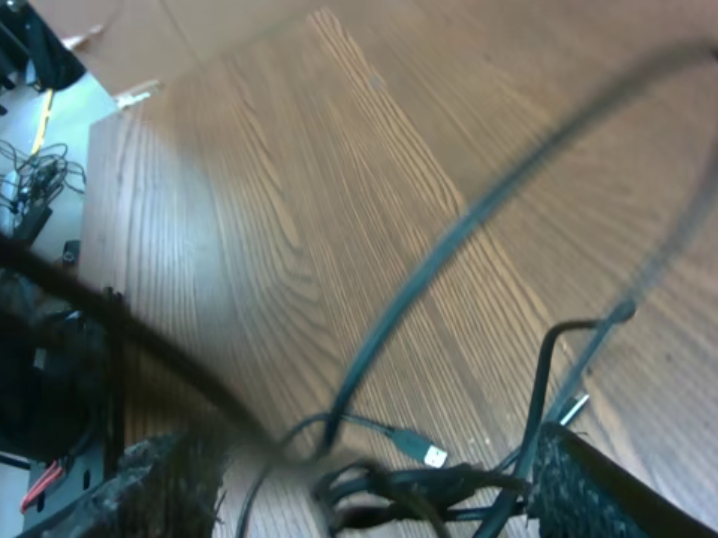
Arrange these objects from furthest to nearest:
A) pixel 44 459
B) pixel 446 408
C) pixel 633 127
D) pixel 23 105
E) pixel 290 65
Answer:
pixel 23 105 > pixel 290 65 > pixel 633 127 > pixel 44 459 > pixel 446 408

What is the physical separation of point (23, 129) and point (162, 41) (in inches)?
124.56

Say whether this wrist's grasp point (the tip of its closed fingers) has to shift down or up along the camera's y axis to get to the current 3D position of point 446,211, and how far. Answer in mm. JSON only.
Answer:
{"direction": "up", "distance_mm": 88}

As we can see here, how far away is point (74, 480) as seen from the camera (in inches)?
15.54

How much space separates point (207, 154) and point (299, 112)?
132 mm

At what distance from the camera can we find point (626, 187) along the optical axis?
1.320 ft

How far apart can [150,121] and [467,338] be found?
0.604m

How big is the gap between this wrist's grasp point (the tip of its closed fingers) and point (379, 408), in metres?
0.283

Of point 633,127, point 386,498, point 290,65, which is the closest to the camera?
point 386,498

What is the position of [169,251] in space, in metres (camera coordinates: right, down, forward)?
(-0.211, -0.019, 0.554)

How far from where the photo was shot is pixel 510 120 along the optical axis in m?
0.492

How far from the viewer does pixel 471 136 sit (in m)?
0.496

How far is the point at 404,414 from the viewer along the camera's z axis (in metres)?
0.359

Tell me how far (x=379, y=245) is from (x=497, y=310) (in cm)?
13.0

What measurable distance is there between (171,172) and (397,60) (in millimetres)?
327

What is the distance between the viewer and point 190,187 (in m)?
0.609

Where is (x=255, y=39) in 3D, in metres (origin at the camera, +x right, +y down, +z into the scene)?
(-0.165, -0.367, 0.780)

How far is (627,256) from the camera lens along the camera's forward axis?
368 millimetres

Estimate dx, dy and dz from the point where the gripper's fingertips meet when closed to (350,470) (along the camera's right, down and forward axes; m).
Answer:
(-0.010, 0.110, 0.255)

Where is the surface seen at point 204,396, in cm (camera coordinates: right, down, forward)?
(-13.4, 11.1, 42.8)

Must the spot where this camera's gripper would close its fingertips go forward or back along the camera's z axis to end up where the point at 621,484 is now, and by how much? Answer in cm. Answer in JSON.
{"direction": "back", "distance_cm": 2.9}

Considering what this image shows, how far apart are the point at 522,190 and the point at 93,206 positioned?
547 millimetres

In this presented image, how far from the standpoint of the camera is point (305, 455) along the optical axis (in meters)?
0.368

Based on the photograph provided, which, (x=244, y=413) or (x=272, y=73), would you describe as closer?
(x=244, y=413)

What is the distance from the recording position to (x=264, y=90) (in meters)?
0.681

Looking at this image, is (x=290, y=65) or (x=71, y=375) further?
(x=290, y=65)

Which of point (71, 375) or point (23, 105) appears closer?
point (71, 375)
